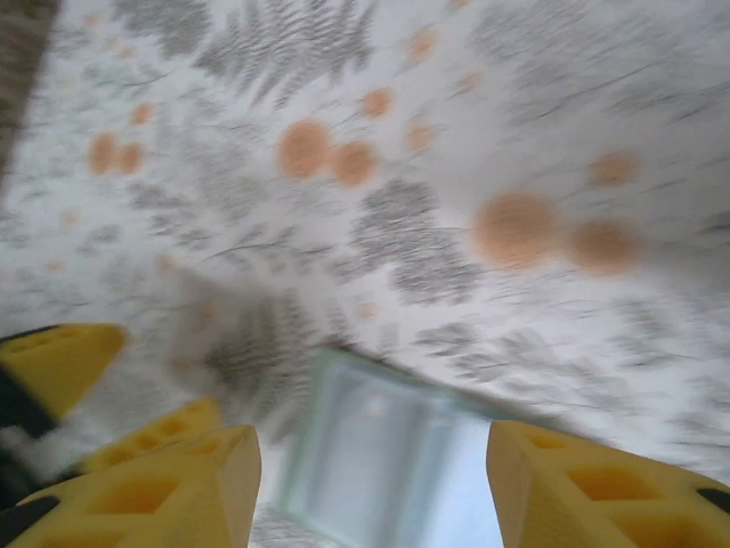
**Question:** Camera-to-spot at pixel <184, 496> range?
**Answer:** 6.4 centimetres

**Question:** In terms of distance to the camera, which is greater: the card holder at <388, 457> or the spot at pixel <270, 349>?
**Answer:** the spot at pixel <270, 349>

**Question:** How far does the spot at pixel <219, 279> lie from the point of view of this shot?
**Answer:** 31.2 centimetres

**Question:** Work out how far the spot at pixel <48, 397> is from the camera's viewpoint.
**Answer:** 25.1 centimetres

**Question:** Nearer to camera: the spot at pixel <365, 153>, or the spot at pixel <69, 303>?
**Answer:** the spot at pixel <365, 153>

